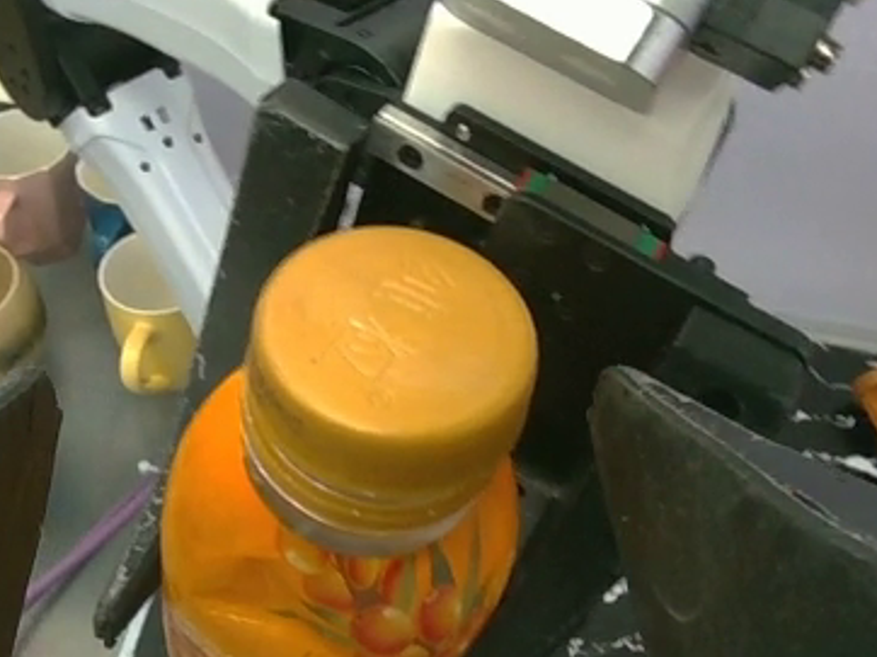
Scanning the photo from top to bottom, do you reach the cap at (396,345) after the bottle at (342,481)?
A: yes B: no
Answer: B
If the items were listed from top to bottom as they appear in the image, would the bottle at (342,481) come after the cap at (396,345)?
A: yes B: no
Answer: A
